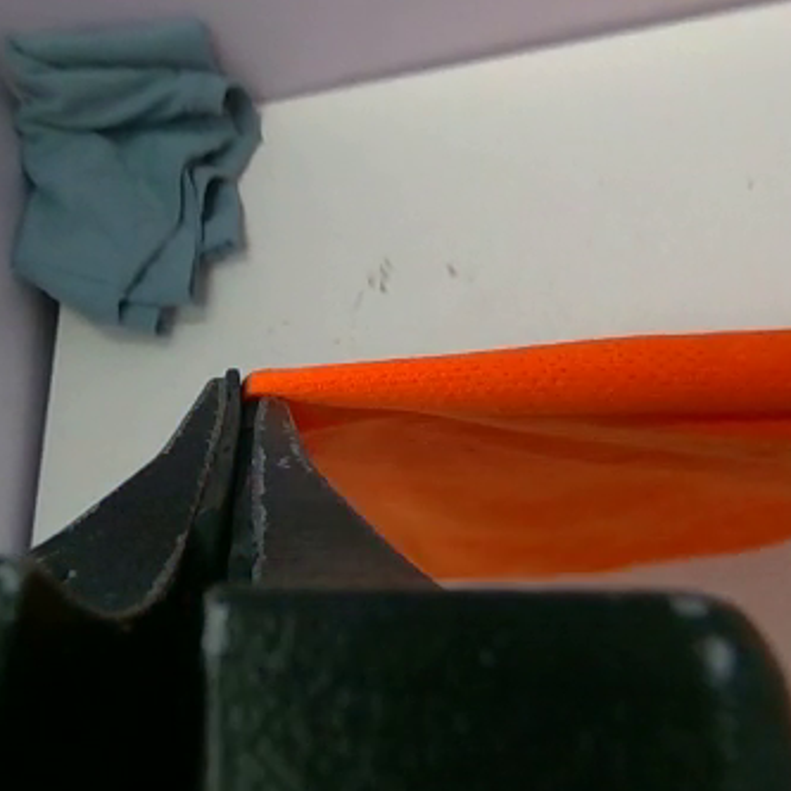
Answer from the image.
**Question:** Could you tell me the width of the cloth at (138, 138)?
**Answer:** roughly 0.159 m

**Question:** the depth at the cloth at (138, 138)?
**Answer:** roughly 0.705 m

